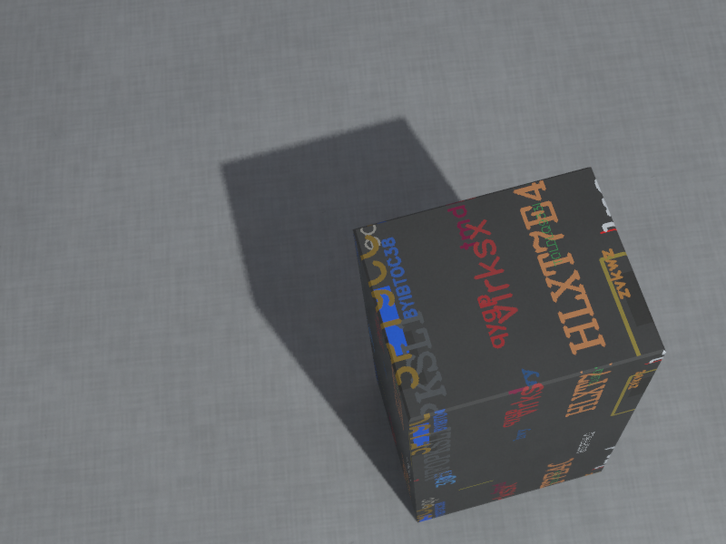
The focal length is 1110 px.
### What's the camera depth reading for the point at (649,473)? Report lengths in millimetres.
450

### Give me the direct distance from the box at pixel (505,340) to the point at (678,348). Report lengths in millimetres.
172

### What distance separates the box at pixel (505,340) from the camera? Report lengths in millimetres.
326

